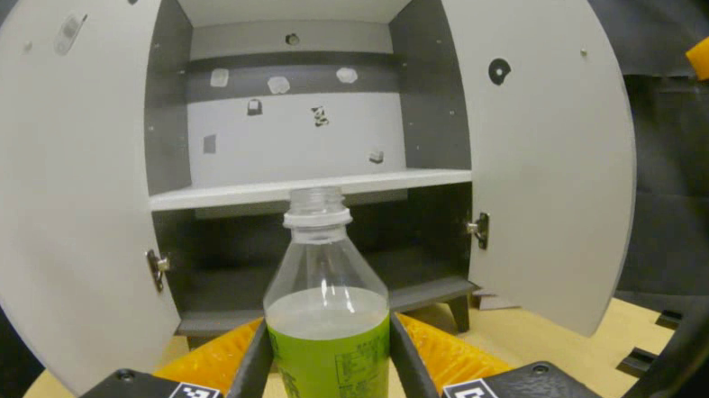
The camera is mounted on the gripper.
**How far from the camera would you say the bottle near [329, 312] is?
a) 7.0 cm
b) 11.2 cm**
b)

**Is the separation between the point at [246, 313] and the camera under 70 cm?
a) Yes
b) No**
a)

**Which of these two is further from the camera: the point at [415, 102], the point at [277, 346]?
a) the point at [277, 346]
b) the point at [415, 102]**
b)

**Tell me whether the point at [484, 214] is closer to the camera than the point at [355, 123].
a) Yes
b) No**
a)

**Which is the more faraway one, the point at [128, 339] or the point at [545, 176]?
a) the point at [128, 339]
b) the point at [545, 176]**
b)

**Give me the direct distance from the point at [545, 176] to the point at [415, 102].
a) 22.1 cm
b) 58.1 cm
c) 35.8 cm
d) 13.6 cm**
c)

